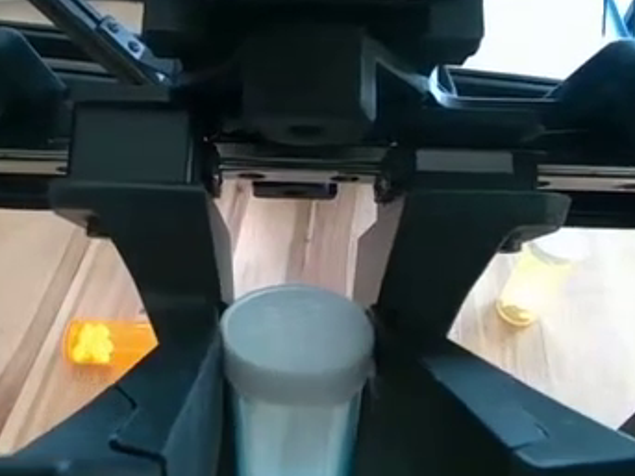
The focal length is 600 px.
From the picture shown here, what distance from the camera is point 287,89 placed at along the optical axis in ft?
0.341

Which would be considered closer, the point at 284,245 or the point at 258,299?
the point at 258,299

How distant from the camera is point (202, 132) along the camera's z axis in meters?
0.110

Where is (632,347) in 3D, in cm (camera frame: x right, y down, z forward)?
(16.5, 5.8, 34.0)

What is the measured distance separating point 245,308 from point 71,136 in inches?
1.69

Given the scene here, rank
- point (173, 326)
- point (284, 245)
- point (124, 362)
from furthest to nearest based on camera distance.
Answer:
1. point (284, 245)
2. point (124, 362)
3. point (173, 326)

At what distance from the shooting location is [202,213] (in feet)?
0.344

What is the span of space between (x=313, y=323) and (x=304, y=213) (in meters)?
0.281

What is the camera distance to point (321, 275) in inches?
13.79

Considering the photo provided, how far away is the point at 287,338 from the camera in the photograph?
98mm

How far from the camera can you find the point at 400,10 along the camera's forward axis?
0.106 meters

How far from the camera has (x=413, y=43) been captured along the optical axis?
11.3 centimetres

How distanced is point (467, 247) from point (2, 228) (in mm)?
320

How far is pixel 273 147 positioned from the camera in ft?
0.389

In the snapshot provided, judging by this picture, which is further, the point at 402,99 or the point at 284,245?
the point at 284,245

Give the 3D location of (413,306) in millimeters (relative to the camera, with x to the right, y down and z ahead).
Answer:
(18, 13, 120)

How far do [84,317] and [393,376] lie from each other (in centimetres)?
26.2

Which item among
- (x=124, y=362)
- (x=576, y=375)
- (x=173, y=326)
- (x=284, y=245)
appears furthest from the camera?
(x=284, y=245)

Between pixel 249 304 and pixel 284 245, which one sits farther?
pixel 284 245

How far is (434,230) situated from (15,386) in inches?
9.96

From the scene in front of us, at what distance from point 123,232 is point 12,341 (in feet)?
0.779

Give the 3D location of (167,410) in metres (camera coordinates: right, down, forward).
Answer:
(-0.017, 0.019, 0.066)

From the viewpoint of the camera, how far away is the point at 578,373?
0.325 meters
